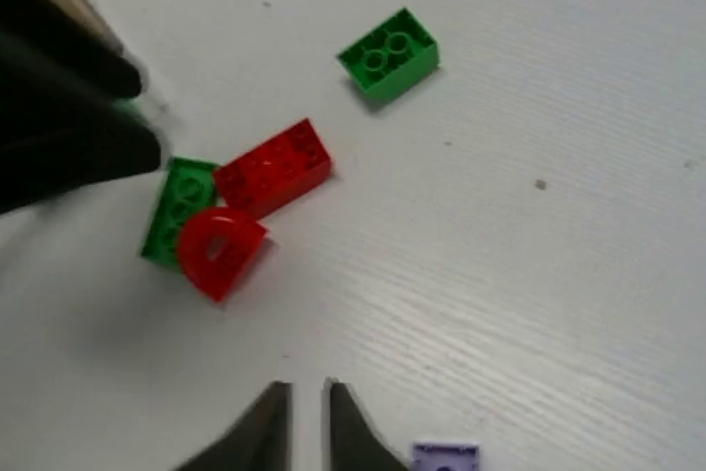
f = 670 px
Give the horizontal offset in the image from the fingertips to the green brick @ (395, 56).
3.6 centimeters to the right
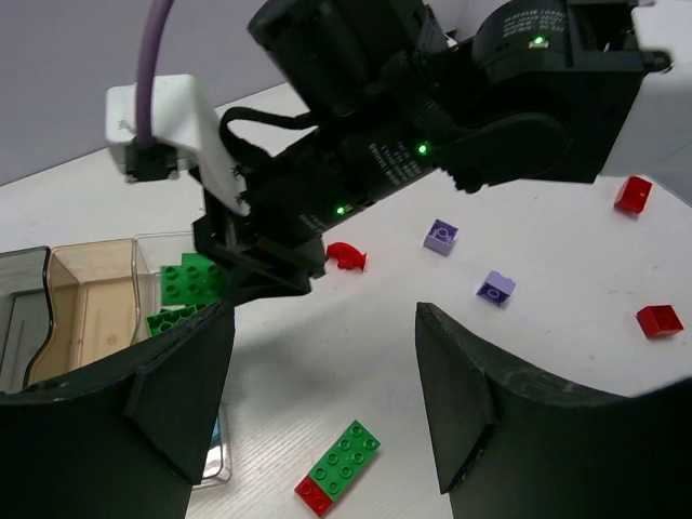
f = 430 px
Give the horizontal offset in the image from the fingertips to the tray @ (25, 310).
33.0 centimeters to the left
